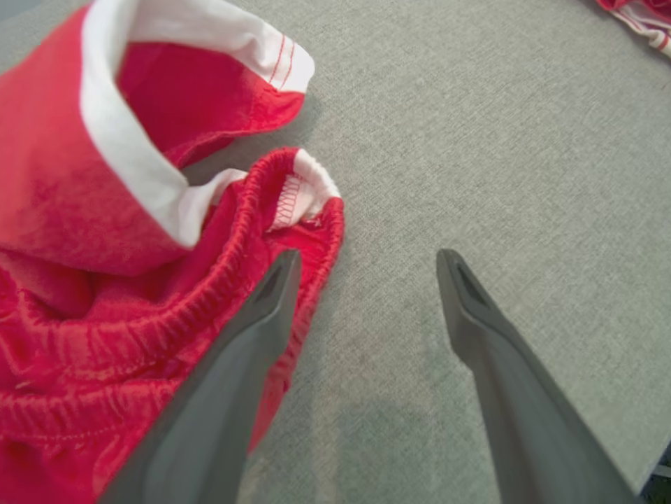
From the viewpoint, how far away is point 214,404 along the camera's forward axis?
64 millimetres

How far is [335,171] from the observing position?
163 millimetres

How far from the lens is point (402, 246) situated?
0.150 meters

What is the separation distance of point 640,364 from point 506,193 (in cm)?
9.8

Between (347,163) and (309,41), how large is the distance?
0.092 meters

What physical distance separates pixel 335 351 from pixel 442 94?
0.480 feet

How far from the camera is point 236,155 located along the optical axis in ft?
0.539

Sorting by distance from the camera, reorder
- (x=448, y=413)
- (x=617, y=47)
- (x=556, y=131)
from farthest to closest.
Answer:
(x=617, y=47) > (x=556, y=131) > (x=448, y=413)

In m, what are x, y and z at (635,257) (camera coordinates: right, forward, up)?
(0.147, 0.156, -0.003)

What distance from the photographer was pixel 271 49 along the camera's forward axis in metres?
0.144

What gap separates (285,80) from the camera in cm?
15.0

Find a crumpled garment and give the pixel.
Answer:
[32,203]

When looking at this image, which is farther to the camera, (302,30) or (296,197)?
(302,30)

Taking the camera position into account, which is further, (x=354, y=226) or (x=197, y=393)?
(x=354, y=226)

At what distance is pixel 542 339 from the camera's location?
0.463 ft

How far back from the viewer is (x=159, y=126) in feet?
0.439

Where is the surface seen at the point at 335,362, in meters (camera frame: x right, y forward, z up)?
(0.000, 0.134, -0.043)
